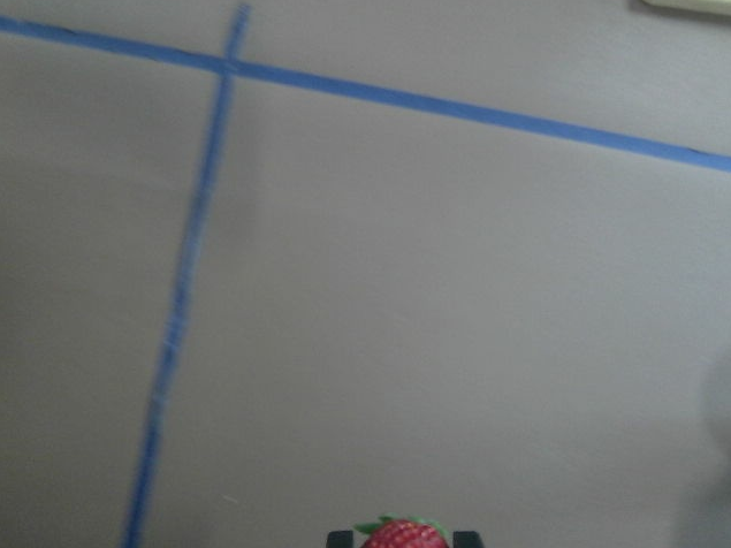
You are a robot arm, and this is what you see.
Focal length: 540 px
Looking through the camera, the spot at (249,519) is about 34.6 cm away.
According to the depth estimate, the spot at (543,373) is 34.6 cm from the camera.
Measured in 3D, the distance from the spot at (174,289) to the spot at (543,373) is 24.2 cm.
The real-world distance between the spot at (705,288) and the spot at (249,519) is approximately 33.1 cm.
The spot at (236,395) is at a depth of 34.2 cm.
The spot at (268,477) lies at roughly 34.5 cm from the camera.
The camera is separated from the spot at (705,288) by 34.5 cm.
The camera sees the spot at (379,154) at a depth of 33.7 cm.
